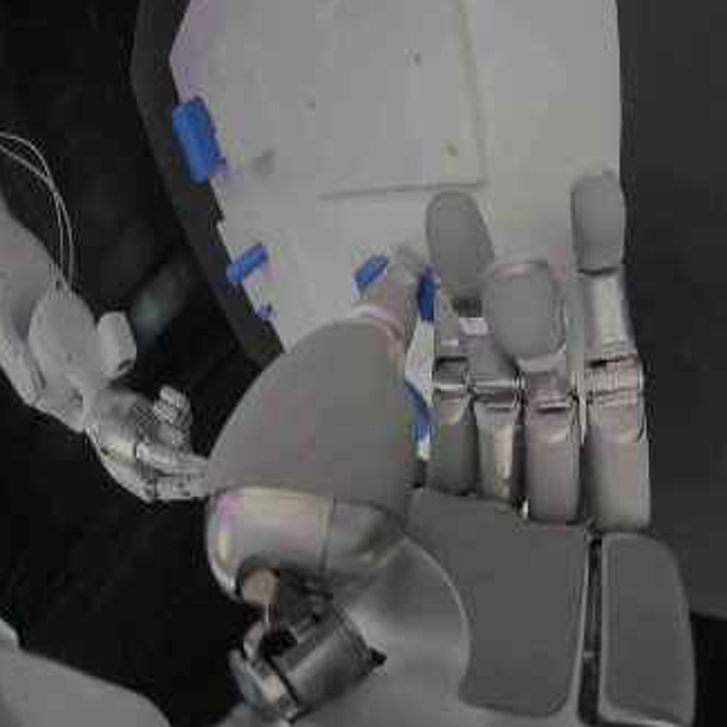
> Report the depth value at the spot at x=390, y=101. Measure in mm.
103
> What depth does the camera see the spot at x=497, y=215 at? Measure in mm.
106
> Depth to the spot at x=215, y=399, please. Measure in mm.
1129
